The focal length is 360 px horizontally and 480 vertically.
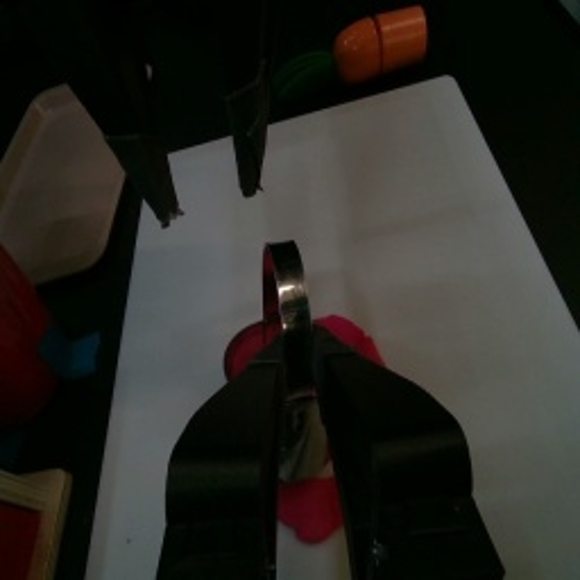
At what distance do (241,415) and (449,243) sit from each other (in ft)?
0.66

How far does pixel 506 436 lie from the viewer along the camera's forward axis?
0.598 feet

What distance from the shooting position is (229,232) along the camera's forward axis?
0.28 metres

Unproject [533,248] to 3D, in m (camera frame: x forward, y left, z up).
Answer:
(0.226, -0.156, 0.023)

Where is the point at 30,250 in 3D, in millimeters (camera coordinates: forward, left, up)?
(308, 231, 29)

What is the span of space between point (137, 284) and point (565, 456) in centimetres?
28.0

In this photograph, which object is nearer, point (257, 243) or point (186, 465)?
point (186, 465)

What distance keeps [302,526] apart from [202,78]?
1.149 ft

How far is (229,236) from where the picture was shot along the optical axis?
275 mm

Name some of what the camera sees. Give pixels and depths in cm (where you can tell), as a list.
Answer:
- cutter [273, 291]
- orange toy [384, 35]: 31.0 cm

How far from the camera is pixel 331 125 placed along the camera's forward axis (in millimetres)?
311

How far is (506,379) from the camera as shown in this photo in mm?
194

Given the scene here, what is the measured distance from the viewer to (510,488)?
17.2 cm

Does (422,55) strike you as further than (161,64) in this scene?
No

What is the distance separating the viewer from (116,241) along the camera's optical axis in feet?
0.97

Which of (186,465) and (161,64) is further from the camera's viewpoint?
(161,64)

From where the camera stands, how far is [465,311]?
0.708 feet

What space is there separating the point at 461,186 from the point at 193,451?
0.816ft
